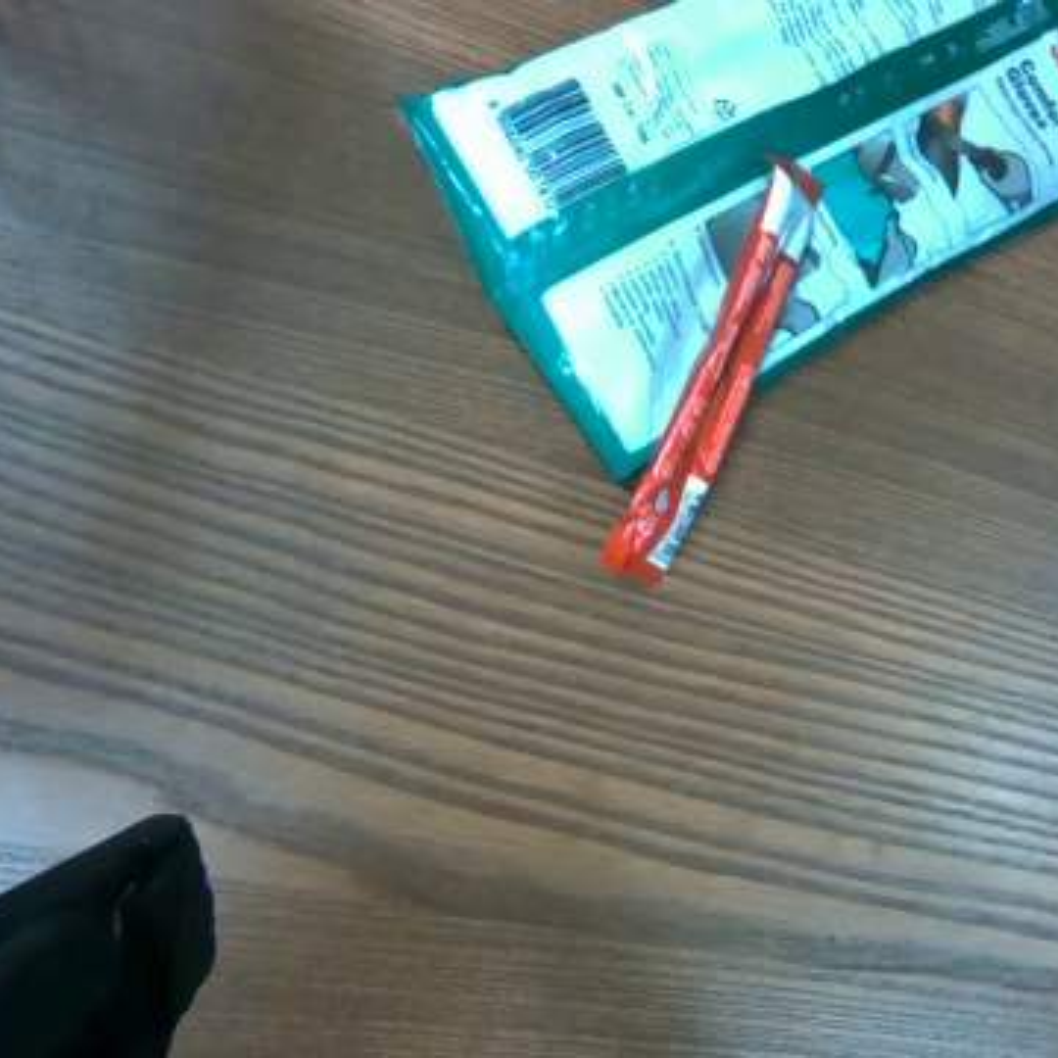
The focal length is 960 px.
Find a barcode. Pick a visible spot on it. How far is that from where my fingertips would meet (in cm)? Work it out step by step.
Where the fingertips would meet: at (662, 868), depth ~ 9.5 cm
Barcode: at (548, 121), depth ~ 31.1 cm
Ahead = object depth - fingertip depth = 31.1 - 9.5 = 21.6 cm
Right of the fingertips ~ -4.0 cm
Down from the fingertips ~ -16.8 cm
Distance = sqrt(ahead**2 + right**2 + down**2) = sqrt(21.6**2 + (-4.0)**2 + (-16.8)**2) = 27.7 cm
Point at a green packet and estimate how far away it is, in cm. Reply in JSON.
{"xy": [974, 113], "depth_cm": 36.0}
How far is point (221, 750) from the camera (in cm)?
29.0
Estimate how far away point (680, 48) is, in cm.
32.6
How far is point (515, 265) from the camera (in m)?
0.307
